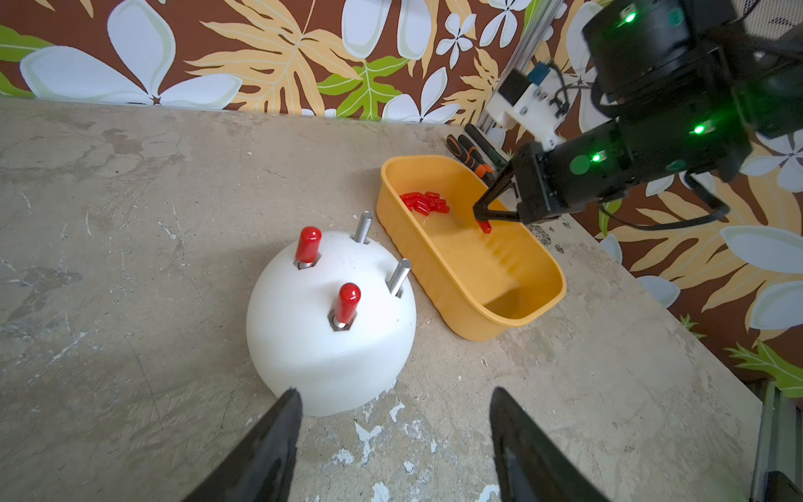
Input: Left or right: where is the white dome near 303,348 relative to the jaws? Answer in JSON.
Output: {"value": "left"}
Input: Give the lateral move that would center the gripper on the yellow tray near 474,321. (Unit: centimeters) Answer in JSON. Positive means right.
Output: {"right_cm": 7.4}
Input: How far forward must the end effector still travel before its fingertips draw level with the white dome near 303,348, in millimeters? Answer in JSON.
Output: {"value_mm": 48}
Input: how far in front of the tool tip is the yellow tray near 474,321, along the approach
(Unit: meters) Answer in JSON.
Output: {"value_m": 0.153}
